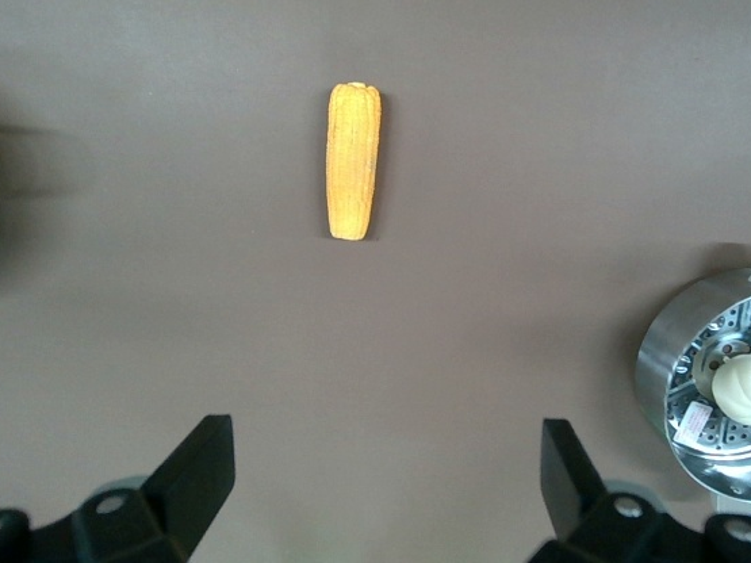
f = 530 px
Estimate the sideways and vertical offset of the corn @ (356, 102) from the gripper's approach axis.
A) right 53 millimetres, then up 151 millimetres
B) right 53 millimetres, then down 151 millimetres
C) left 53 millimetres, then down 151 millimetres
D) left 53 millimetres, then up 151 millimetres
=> D
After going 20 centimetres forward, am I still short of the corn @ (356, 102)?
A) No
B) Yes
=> B
